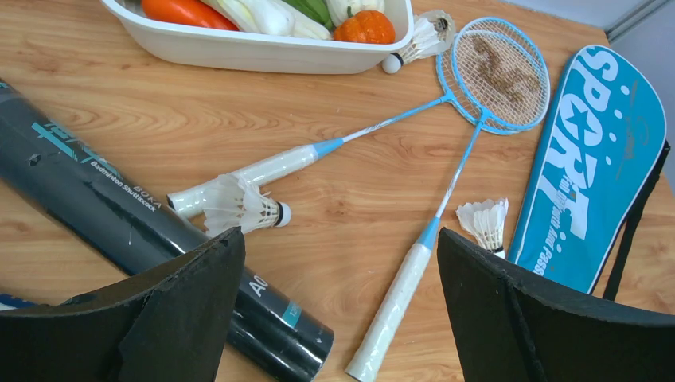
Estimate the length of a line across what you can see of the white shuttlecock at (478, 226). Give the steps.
Actual size ≈ 4.9 cm
Endpoints: (461, 225), (502, 228)
Size in pixels = sqrt((502 - 461)^2 + (228 - 225)^2) = 41 px
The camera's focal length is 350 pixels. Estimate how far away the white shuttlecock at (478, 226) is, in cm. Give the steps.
Depth = focal length * actual size / size in pixels = 350 * 4.9 / 41 = 41.8 cm
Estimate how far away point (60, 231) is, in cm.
30.5
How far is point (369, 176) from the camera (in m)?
0.436
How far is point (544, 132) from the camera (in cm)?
57.2
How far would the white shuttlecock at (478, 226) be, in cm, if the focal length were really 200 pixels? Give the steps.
Depth = focal length * actual size / size in pixels = 200 * 4.9 / 41 = 23.9 cm
